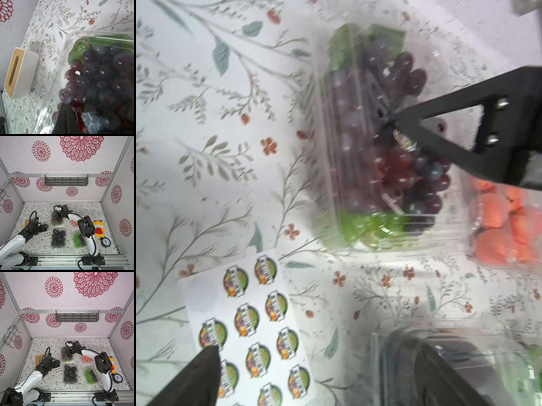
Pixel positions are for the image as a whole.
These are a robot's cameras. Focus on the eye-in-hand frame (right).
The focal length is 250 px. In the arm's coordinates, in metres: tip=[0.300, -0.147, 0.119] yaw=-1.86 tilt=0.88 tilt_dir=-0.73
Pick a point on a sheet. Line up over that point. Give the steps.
Sheet: at (255, 335)
Where the gripper would land: (257, 328)
Offset right in the image ≈ -0.001 m
Offset up in the image ≈ -0.004 m
Image right, in the arm's axes = (cos(yaw), sin(yaw)) = (cos(-1.86), sin(-1.86)) = (-0.285, -0.958)
Image up, in the arm's axes = (-sin(yaw), cos(yaw)) = (0.958, -0.285)
Move = offset right * image right + offset up * image up = -0.001 * (-0.285, -0.958) + (-0.004) * (0.958, -0.285) = (-0.004, 0.002) m
Target = tip + move = (0.300, -0.147) + (-0.004, 0.002) = (0.296, -0.145) m
Length of the move = sqrt((-0.004)^2 + 0.002^2) = 0.004 m
Lined up to begin with (within 0.02 m)? 0.004 < 0.02, so yes
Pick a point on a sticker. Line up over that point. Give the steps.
Sticker: at (404, 139)
Where the gripper would land: (257, 328)
Offset right in the image ≈ 0.087 m
Offset up in the image ≈ 0.134 m
Image right, in the arm's axes = (cos(yaw), sin(yaw)) = (cos(-1.86), sin(-1.86)) = (-0.285, -0.958)
Image up, in the arm's axes = (-sin(yaw), cos(yaw)) = (0.958, -0.285)
Move = offset right * image right + offset up * image up = 0.087 * (-0.285, -0.958) + 0.134 * (0.958, -0.285) = (0.104, -0.122) m
Target = tip + move = (0.300, -0.147) + (0.104, -0.122) = (0.404, -0.269) m
Length of the move = sqrt(0.104^2 + (-0.122)^2) = 0.160 m
Lined up to begin with (within 0.02 m)? 0.160 >= 0.02, so no
